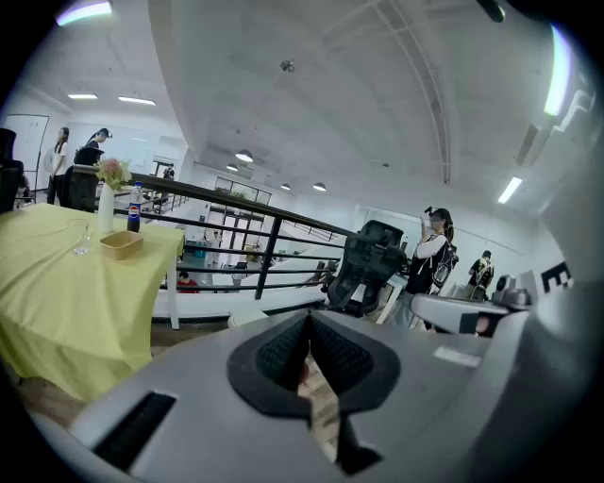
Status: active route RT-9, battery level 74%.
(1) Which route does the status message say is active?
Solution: RT-9
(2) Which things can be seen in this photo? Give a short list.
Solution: Table, vase of flowers, bottle, glass, box, railing, people, lights
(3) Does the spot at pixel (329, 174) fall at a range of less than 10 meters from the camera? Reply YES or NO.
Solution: YES
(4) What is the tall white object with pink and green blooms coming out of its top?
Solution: It is a vase holding flowers.
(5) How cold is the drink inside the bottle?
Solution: I can't tell the drink's temperature from a photo.
